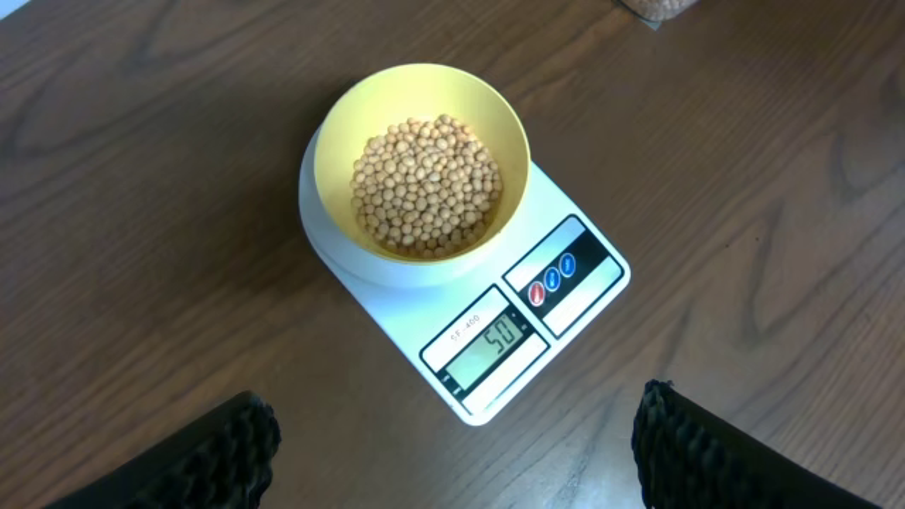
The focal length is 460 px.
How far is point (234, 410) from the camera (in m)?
0.08
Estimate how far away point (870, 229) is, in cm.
34.1
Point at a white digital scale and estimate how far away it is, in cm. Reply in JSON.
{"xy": [478, 327], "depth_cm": 29.6}
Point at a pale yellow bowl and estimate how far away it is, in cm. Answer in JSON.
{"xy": [422, 91], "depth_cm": 28.1}
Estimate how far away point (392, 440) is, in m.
0.30
